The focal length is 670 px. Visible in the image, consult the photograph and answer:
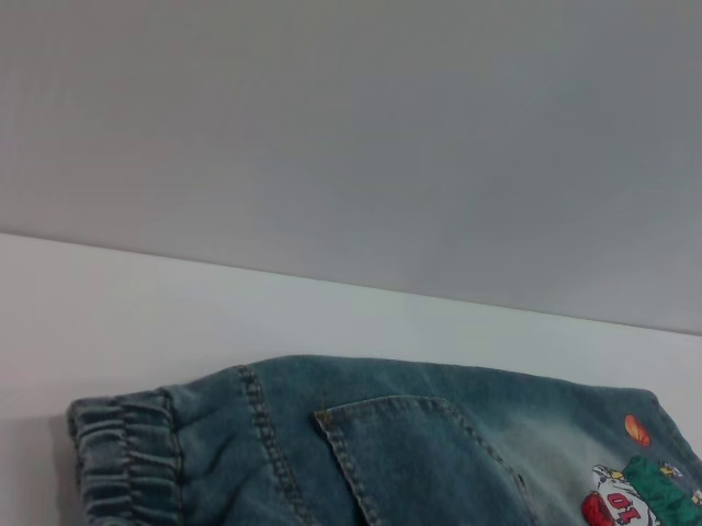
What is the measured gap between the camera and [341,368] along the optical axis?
1.236 ft

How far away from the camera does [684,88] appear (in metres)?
0.415

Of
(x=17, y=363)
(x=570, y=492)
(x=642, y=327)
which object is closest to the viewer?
(x=17, y=363)

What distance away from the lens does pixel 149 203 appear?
14.42 inches

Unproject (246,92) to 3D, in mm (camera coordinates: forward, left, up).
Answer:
(330, 48, 85)

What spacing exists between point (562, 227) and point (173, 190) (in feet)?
0.942

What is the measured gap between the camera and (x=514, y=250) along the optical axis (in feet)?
1.654

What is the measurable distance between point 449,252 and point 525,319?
0.445ft

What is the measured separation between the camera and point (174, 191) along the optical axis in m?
0.365

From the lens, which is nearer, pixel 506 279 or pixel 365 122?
pixel 365 122

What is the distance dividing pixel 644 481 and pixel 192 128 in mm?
387

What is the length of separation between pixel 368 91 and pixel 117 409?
0.197 metres

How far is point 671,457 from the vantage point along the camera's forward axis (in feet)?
1.727

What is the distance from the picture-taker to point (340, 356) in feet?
1.268

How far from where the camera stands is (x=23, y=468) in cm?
26.2

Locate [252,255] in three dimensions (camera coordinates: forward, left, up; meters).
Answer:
(0.422, 0.058, 0.006)

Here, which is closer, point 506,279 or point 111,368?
point 111,368

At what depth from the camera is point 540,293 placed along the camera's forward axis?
0.568 metres

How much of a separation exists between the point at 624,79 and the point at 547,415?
227 mm

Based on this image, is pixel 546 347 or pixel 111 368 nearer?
pixel 111 368

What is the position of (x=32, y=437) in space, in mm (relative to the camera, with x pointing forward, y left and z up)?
(273, 126, -70)

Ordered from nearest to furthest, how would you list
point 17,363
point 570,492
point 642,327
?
1. point 17,363
2. point 570,492
3. point 642,327

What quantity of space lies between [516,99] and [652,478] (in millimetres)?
294
